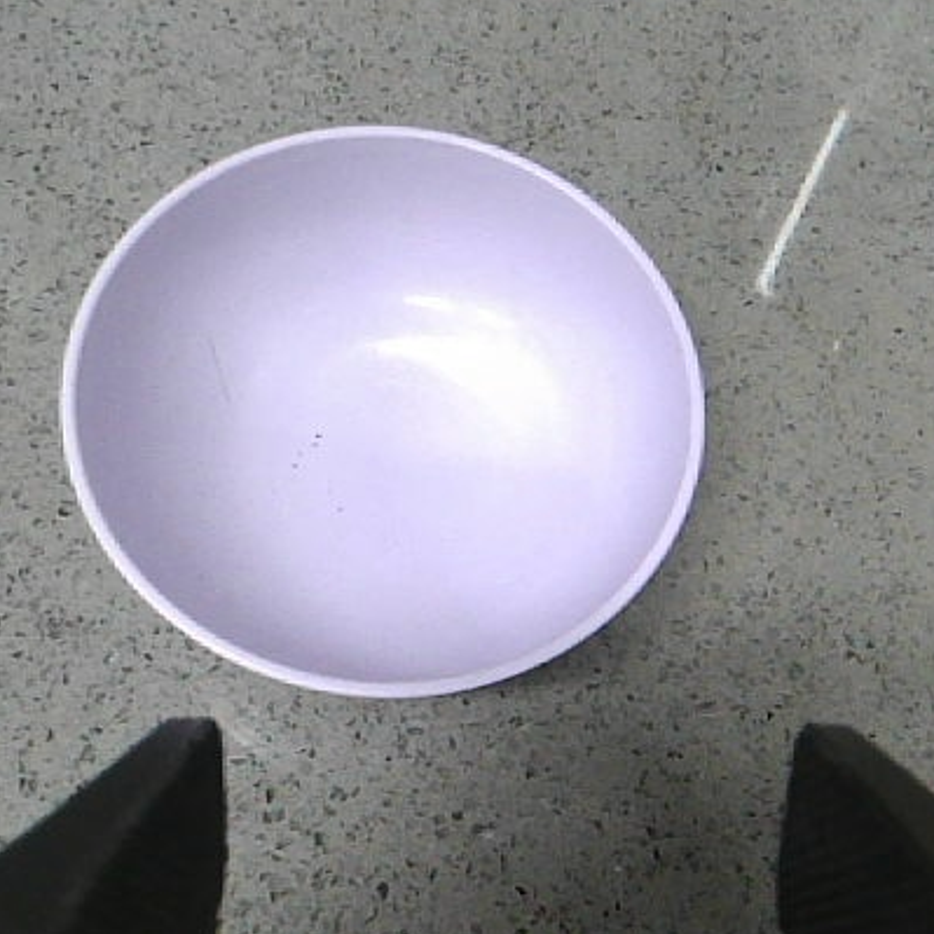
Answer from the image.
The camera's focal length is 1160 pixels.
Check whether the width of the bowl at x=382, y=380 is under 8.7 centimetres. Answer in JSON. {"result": false}
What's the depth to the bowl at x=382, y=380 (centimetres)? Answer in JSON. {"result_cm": 29.5}
